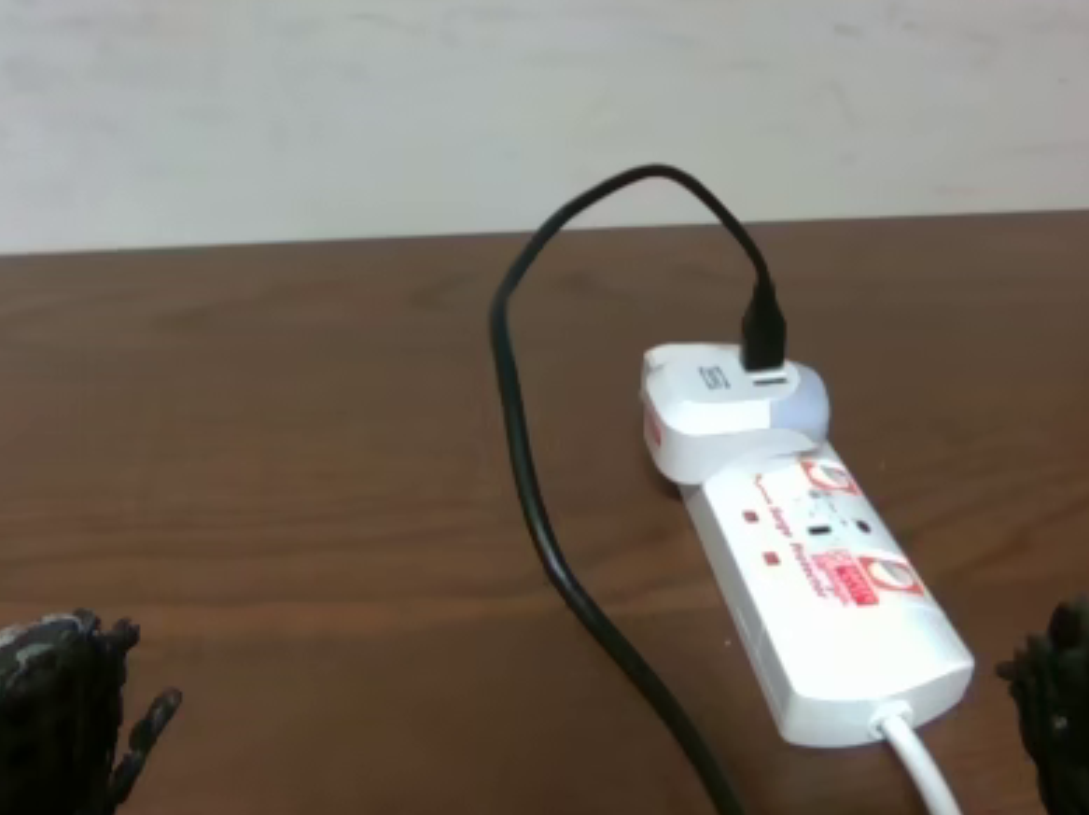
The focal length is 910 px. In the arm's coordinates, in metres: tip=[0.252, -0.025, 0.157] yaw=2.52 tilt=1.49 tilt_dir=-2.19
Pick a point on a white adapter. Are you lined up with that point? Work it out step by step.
White adapter: at (729, 401)
Where the gripper would land if lowered straight down: below the image
Error right in the image ≈ 0.065 m
Error up in the image ≈ 0.244 m
Image right, in the arm's axes = (cos(yaw), sin(yaw)) = (cos(2.52), sin(2.52)) = (-0.813, 0.582)
Image up, in the arm's axes = (-sin(yaw), cos(yaw)) = (-0.582, -0.813)
Move = error right × image right + error up × image up = 0.065 × (-0.813, 0.582) + 0.244 × (-0.582, -0.813) = (-0.195, -0.161) m
Target = tip + move = (0.252, -0.025) + (-0.195, -0.161) = (0.057, -0.186) m
Length of the move = √((-0.195)² + (-0.161)²) = 0.253 m
Lined up (within 0.02 m)? 0.253 ≥ 0.02, so no
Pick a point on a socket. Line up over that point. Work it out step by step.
Socket: at (824, 581)
Where the gripper would land if lowered straight down: below the image
Error right in the image ≈ 0.085 m
Error up in the image ≈ 0.161 m
Image right, in the arm's axes = (cos(yaw), sin(yaw)) = (cos(2.52), sin(2.52)) = (-0.813, 0.582)
Image up, in the arm's axes = (-sin(yaw), cos(yaw)) = (-0.582, -0.813)
Move = error right × image right + error up × image up = 0.085 × (-0.813, 0.582) + 0.161 × (-0.582, -0.813) = (-0.163, -0.081) m
Target = tip + move = (0.252, -0.025) + (-0.163, -0.081) = (0.089, -0.106) m
Length of the move = √((-0.163)² + (-0.081)²) = 0.182 m
Lined up already (within 0.02 m)? 0.182 ≥ 0.02, so no
